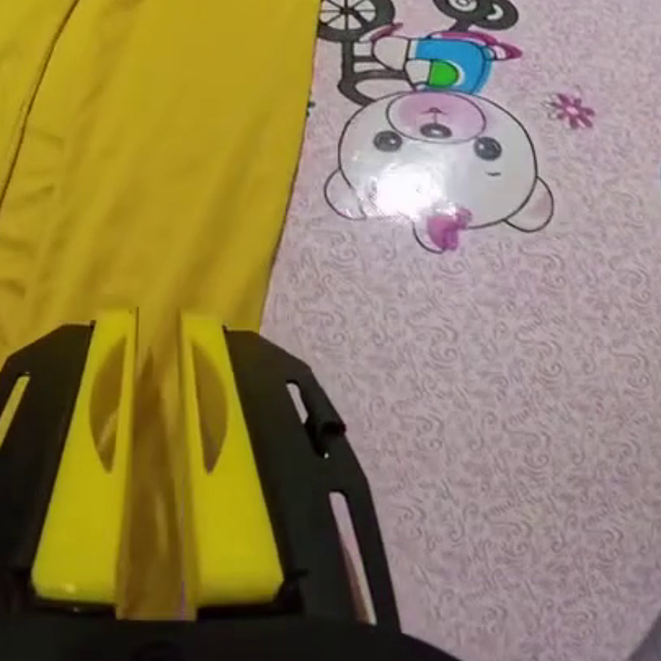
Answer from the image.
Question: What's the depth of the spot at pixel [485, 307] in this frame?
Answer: 190 mm

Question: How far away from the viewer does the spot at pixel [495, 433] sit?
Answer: 182 mm

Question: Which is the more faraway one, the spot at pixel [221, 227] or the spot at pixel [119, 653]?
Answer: the spot at pixel [221, 227]

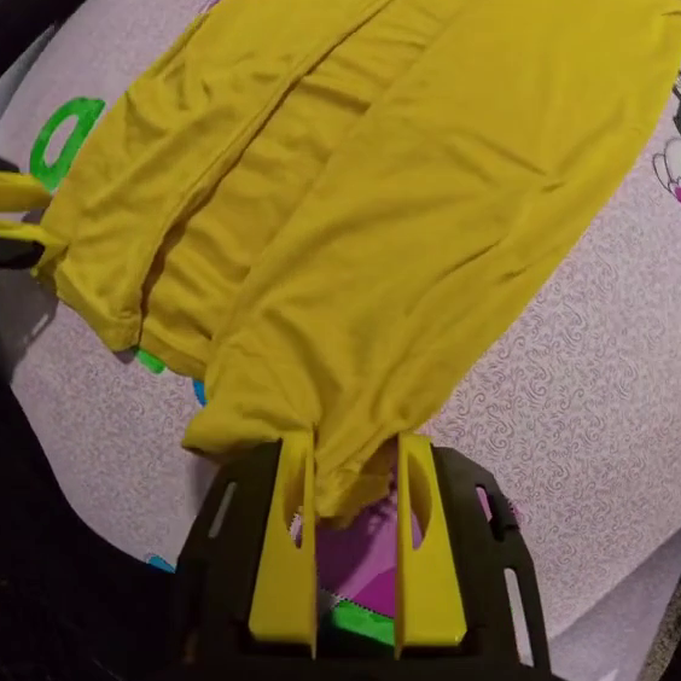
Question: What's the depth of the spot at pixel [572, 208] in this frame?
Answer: 148 mm

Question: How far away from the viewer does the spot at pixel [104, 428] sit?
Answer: 187 mm

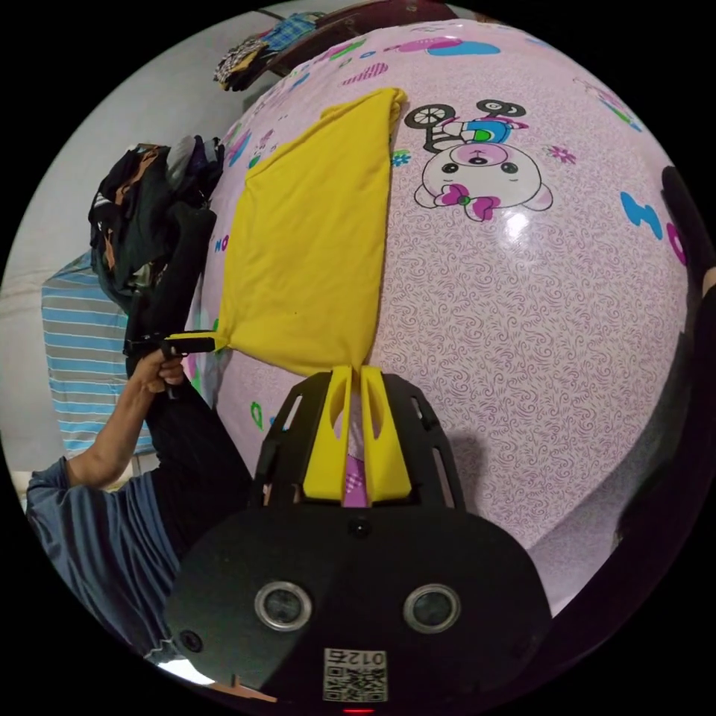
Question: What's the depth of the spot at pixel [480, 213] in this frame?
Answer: 102 mm

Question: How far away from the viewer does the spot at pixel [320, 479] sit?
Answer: 61 mm

